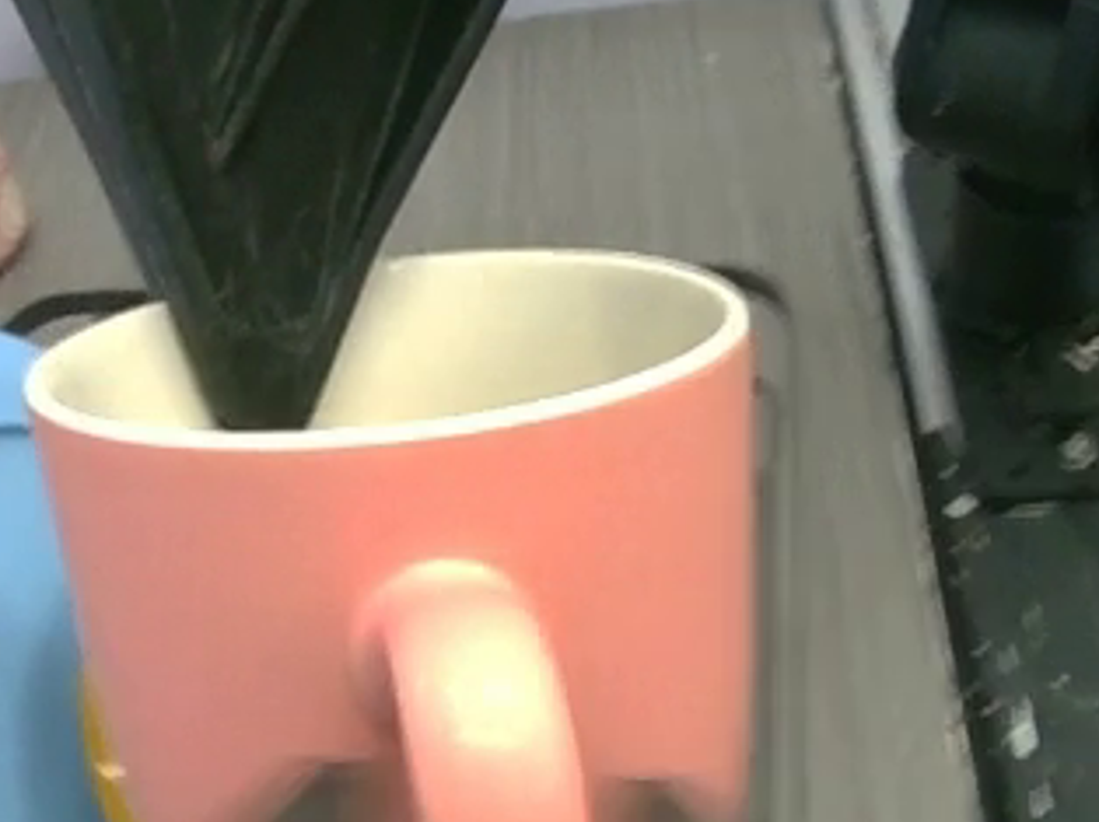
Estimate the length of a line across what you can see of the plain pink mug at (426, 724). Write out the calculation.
True size ≈ 7.2 cm
Opposite edges: (123, 783), (755, 662)
Size in pixels = sqrt((755 - 123)^2 + (783 - 662)^2) = 643 px
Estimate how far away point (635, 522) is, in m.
0.145
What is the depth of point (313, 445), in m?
0.134
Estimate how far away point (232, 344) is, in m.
0.196
